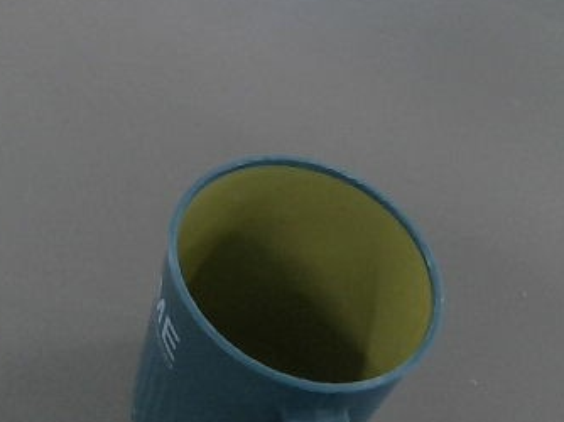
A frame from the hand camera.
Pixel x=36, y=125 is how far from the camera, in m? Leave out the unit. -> 0.368
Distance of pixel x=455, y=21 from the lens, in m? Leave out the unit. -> 0.541
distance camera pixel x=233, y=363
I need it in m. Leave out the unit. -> 0.203
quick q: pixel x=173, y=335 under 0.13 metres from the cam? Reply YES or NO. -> NO
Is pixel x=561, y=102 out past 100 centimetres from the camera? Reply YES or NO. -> NO
